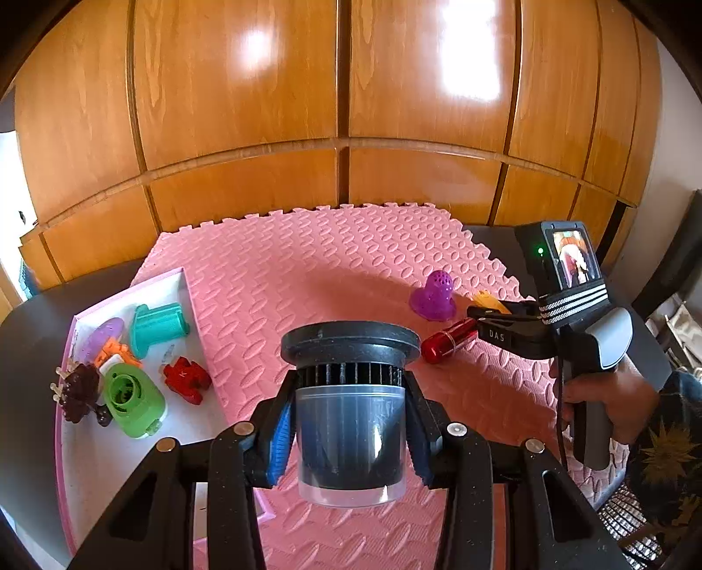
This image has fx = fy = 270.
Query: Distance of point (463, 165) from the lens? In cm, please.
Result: 48.5
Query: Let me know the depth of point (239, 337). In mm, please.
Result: 257
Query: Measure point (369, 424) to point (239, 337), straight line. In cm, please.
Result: 20.6
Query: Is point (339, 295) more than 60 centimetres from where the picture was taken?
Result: no
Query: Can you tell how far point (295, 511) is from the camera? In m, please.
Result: 0.143
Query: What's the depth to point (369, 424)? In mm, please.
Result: 88
